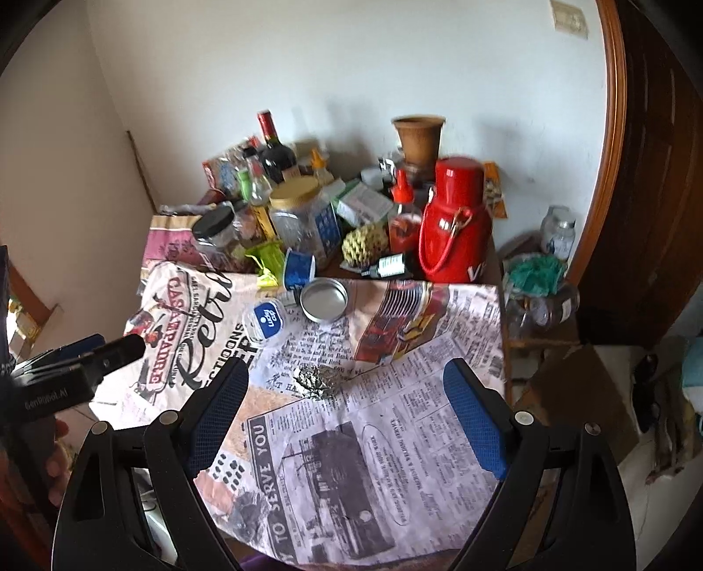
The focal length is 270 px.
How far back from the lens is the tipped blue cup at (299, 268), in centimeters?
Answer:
43.9 centimeters
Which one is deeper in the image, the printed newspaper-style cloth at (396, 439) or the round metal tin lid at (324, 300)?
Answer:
the round metal tin lid
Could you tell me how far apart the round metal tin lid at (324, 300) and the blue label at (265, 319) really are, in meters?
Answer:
0.099 meters
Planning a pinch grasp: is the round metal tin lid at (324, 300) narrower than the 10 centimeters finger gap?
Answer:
yep
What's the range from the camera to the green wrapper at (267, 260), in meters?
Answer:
0.461 meters
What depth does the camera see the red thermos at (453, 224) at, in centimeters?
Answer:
30.4 centimeters
